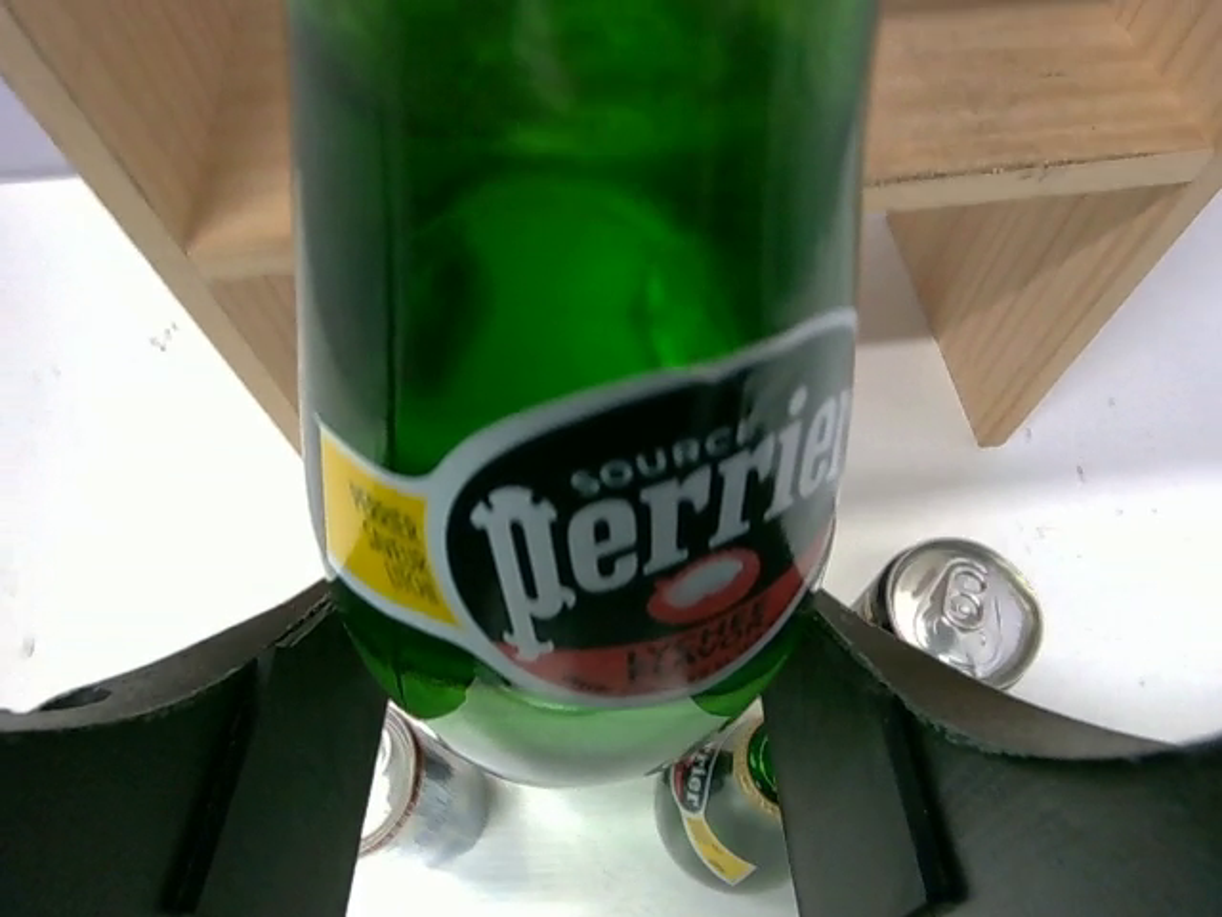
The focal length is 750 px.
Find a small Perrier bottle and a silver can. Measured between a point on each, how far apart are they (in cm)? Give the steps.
Small Perrier bottle: at (718, 812), depth: about 24.3 cm
Silver can: at (949, 610), depth: about 25.9 cm
Difference across the image: about 10.4 cm
Depth difference = 25.9 - 24.3 = 1.6 cm
Total distance = sqrt(difference across the image^2 + depth difference^2) = sqrt(10.4^2 + 1.6^2) = 10.5 cm
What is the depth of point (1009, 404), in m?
0.421
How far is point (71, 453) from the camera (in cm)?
46.8
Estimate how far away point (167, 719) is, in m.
0.061
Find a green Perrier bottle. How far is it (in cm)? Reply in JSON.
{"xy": [573, 363], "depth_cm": 6.5}
